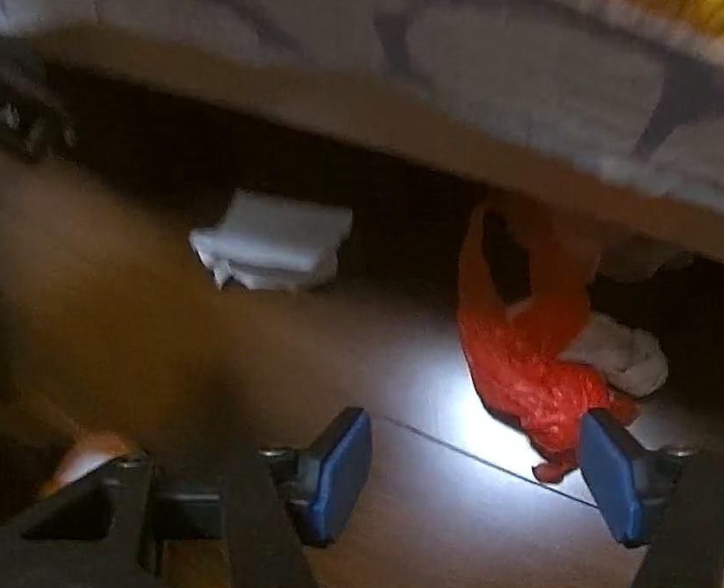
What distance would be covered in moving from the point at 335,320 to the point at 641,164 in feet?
1.137

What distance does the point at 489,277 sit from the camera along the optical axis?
0.480 m

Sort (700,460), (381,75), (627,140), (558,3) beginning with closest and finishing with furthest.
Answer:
1. (700,460)
2. (558,3)
3. (627,140)
4. (381,75)

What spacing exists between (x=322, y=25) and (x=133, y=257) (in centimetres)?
42.8

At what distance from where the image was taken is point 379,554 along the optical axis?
46.9cm

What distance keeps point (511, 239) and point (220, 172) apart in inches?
12.41

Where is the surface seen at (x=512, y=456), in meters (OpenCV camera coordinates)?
(0.110, 0.123, 0.465)

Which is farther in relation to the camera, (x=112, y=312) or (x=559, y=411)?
(x=112, y=312)

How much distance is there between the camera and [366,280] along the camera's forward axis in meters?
0.549

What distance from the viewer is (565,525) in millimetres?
437

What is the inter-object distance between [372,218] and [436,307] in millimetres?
103

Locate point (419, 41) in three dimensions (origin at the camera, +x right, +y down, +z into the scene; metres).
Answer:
(0.021, -0.102, 0.247)

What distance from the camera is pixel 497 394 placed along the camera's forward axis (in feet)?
1.498

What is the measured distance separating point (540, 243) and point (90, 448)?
1.385ft

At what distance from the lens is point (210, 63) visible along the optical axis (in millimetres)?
371

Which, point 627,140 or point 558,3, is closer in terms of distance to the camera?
point 558,3

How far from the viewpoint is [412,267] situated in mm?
541

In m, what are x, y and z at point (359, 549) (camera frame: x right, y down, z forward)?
(-0.007, 0.197, 0.474)

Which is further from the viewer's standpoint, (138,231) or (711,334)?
(138,231)

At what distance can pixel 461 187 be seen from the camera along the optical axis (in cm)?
55.5

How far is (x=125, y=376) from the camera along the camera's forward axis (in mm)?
589

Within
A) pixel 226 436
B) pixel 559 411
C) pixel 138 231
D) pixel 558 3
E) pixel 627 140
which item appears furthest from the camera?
pixel 138 231

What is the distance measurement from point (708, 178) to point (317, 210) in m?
0.405
